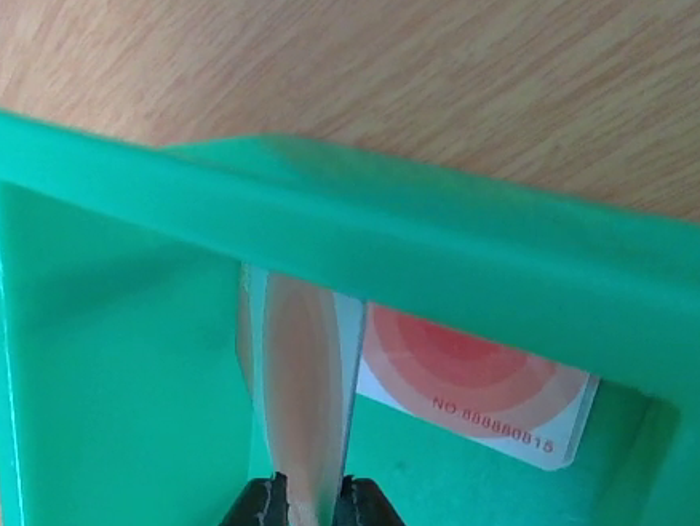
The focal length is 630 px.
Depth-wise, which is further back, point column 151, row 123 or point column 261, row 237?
Point column 151, row 123.
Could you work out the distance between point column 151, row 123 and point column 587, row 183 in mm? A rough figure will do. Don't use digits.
One hundred twenty-two millimetres.
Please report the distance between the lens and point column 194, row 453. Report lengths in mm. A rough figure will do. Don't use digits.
One hundred sixty-nine millimetres.
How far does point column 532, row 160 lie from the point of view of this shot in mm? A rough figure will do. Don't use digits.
One hundred thirty-four millimetres.
